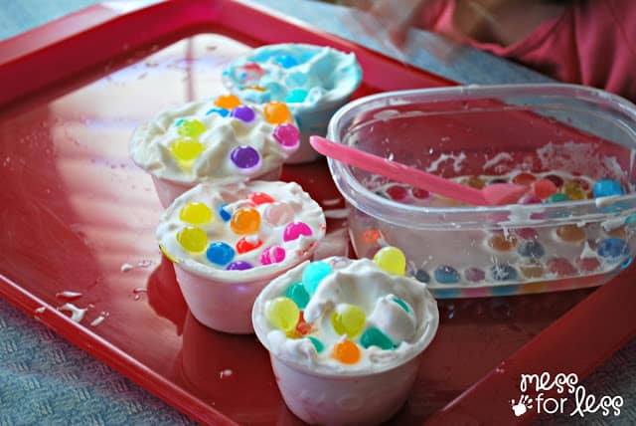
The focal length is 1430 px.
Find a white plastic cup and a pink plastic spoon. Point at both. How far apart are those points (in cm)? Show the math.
White plastic cup: at (225, 298), depth: about 57.9 cm
Pink plastic spoon: at (420, 176), depth: about 62.5 cm
Offset across the image: about 9.7 cm
Depth offset = 62.5 - 57.9 = 4.6 cm
Straight-line distance = sqrt(offset across the image^2 + depth offset^2) = sqrt(9.7^2 + 4.6^2) = 10.7 cm
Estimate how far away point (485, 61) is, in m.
0.814
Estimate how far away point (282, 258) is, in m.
0.578
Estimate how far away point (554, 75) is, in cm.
77.3
